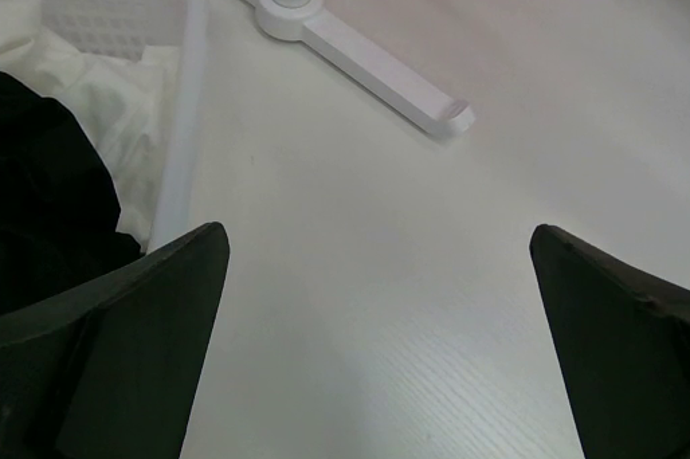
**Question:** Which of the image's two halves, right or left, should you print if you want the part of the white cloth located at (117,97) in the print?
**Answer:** left

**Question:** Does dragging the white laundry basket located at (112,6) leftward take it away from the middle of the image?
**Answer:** yes

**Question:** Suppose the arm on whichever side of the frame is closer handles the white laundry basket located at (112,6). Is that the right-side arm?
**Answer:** no

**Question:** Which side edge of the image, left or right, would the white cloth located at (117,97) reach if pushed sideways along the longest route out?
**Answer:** right

